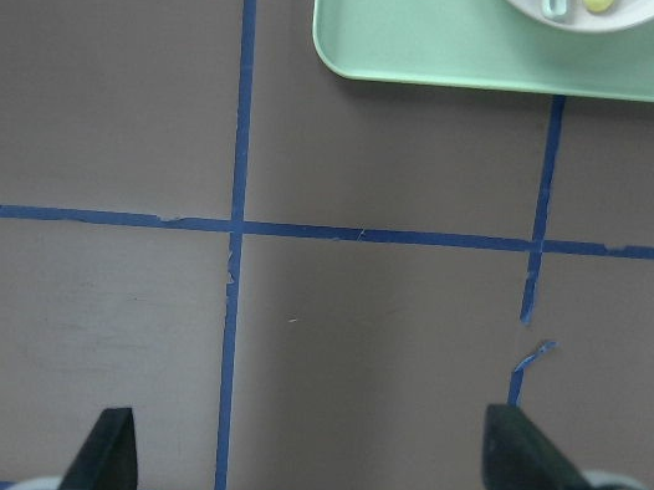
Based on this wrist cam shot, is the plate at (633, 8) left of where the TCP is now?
no
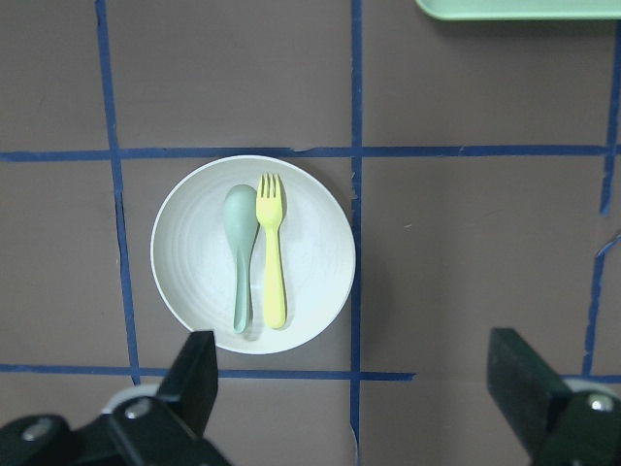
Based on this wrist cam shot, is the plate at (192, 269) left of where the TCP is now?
yes
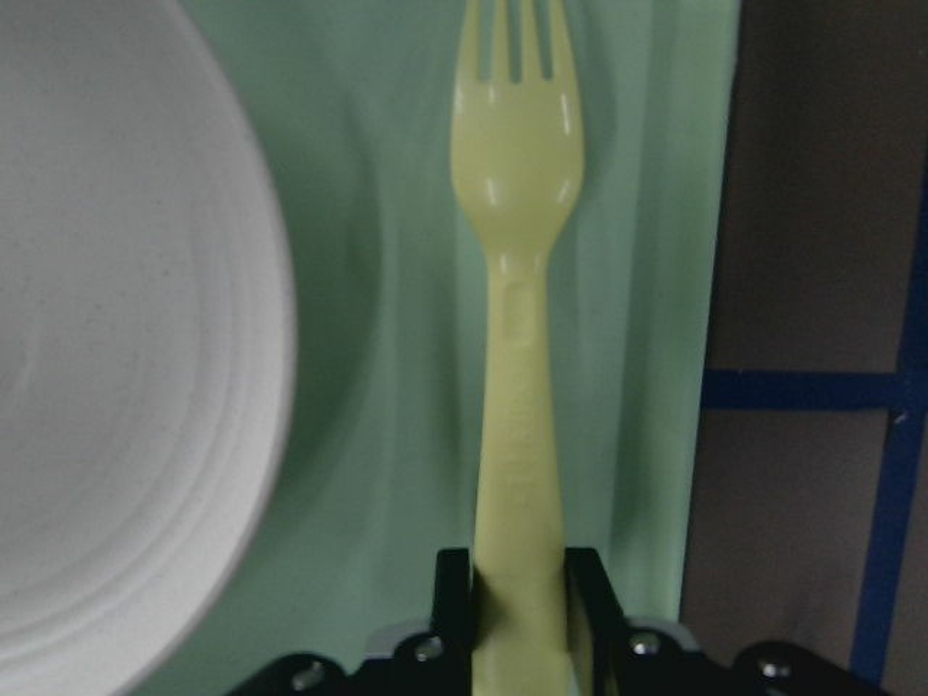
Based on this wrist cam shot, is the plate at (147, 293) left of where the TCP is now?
yes
